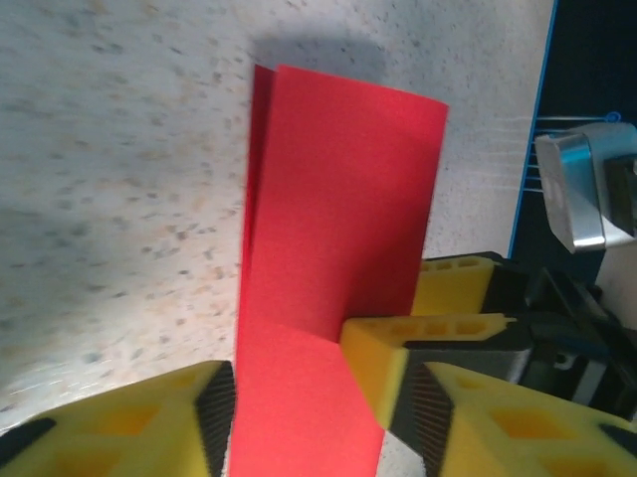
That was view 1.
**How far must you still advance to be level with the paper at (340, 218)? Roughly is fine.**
roughly 7 centimeters

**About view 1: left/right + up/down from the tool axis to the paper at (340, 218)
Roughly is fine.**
right 1 centimeter, up 1 centimeter

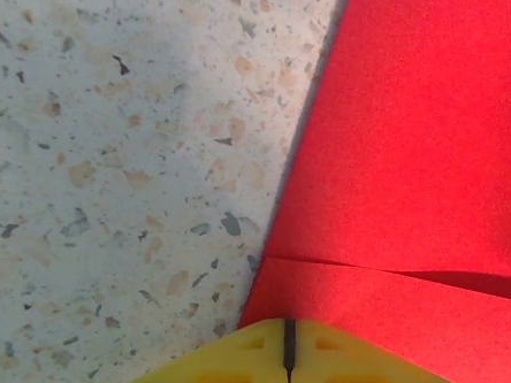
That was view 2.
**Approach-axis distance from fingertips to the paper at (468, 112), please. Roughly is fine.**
roughly 3 centimeters

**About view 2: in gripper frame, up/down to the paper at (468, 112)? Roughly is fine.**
up 4 centimeters

